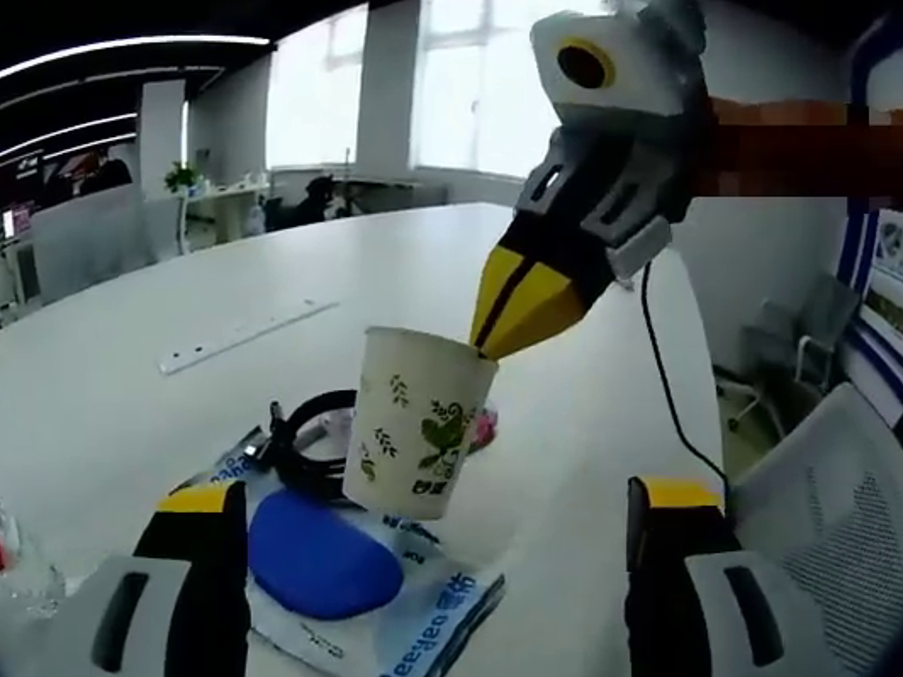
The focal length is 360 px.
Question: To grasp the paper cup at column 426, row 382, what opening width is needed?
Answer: 2.0 inches.

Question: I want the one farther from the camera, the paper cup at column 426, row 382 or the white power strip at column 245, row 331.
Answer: The white power strip.

